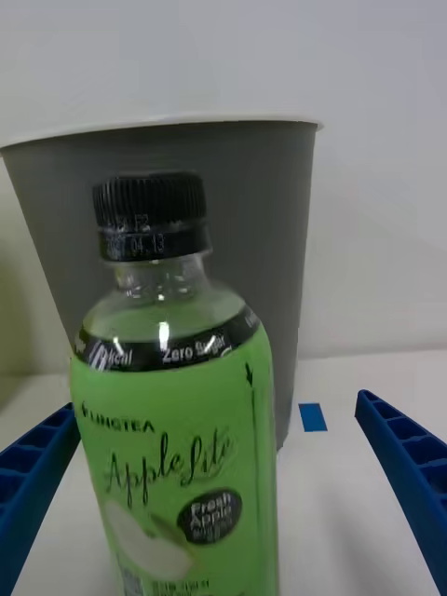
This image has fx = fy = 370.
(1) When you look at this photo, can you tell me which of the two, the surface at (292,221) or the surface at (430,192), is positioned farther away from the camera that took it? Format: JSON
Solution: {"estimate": "surface at (430,192)"}
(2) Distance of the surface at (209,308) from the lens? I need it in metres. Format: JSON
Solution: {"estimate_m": 0.09}
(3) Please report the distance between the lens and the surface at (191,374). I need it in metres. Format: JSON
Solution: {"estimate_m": 0.08}
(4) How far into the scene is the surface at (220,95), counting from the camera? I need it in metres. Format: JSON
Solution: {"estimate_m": 0.32}
